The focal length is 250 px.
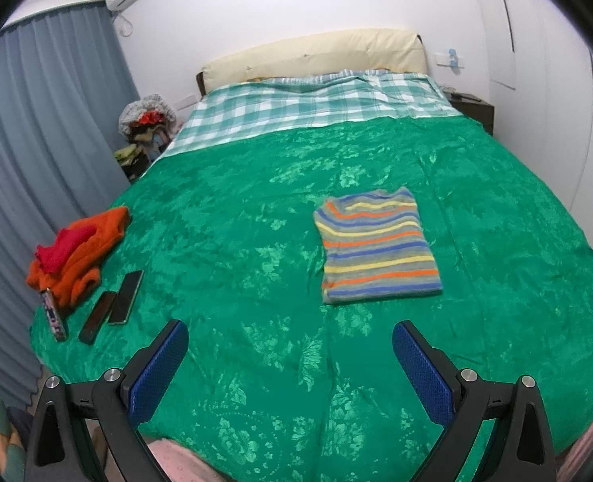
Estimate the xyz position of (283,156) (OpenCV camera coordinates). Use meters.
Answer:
(-0.040, -0.272, 0.758)

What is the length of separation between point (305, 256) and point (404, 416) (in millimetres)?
288

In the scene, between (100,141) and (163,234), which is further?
(100,141)

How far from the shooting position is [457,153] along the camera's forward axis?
560mm

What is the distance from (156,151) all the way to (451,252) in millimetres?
2085

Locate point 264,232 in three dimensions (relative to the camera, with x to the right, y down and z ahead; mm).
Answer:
(-63, -17, 482)

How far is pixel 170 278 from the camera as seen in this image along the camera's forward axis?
17.38 inches

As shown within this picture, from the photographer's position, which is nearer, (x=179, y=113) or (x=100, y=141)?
(x=100, y=141)

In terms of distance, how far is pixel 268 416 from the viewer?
22.9cm

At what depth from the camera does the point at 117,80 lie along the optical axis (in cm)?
136.1

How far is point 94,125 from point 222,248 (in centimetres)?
160.1

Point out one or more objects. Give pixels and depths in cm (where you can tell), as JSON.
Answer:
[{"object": "green-and-white checked sheet", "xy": [304, 103], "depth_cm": 115.5}, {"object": "orange garment", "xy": [81, 258], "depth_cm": 47.1}, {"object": "green bedspread", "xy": [252, 235], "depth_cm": 48.2}, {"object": "cream headboard", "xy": [312, 57], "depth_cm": 117.6}, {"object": "grey-blue curtain", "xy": [41, 127]}, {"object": "patterned case", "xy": [54, 315]}]

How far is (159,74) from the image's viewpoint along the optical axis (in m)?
1.487

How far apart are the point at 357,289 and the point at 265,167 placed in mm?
521

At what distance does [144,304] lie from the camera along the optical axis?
1.313 feet

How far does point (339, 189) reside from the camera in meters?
0.540

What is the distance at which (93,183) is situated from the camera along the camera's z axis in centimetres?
119.4

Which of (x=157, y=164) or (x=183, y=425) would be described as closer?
(x=183, y=425)
